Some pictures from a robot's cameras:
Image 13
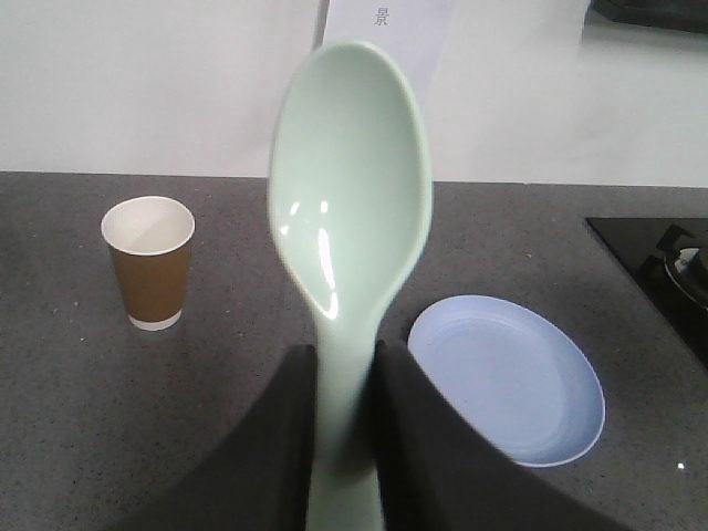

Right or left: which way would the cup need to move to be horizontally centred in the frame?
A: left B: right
B: right
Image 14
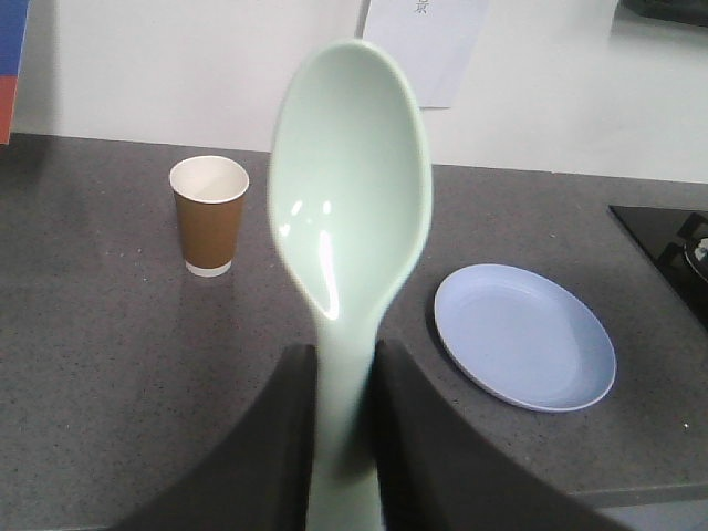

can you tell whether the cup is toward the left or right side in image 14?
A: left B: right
A: left
